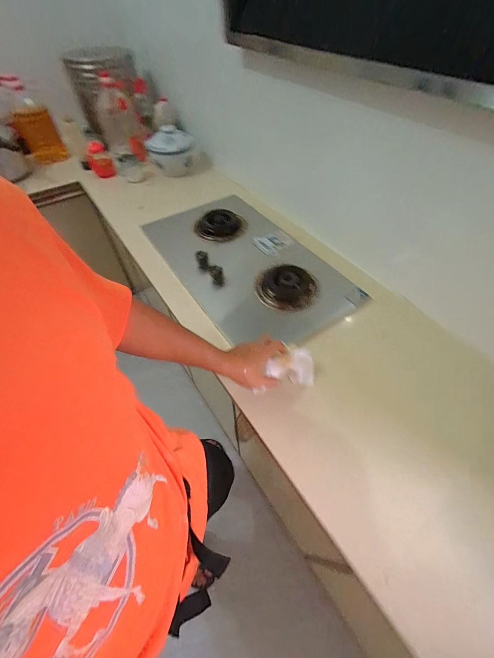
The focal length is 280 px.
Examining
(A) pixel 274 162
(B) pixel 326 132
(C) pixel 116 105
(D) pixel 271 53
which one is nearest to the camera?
(D) pixel 271 53

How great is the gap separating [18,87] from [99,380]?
5.516 feet

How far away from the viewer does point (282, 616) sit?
104.2cm

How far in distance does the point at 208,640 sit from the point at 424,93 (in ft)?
5.58

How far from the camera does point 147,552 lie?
0.27 m

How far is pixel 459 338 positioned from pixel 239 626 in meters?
1.26

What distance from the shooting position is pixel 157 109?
1.27 m

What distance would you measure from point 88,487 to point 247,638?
49.83 inches

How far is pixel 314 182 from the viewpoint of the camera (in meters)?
1.14

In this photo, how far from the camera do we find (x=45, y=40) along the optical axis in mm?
1177

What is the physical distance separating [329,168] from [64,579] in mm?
1227

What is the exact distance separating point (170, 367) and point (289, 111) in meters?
1.31

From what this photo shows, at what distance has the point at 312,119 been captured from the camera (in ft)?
2.94

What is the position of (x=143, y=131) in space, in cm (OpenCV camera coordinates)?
(-50.9, -97.0, 135.1)

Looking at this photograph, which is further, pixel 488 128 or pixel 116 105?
pixel 116 105

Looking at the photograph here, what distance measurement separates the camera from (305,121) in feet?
3.02

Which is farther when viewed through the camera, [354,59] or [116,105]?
[116,105]

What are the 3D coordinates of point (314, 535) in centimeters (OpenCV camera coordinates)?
(18.4, 56.4, 75.3)

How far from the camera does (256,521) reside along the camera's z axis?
125.1 cm

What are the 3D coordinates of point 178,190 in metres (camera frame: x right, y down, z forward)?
(-0.329, -0.665, 1.326)

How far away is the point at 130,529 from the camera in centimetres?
25.3

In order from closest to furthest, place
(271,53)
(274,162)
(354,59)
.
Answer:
(354,59), (271,53), (274,162)

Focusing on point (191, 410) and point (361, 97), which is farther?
point (191, 410)
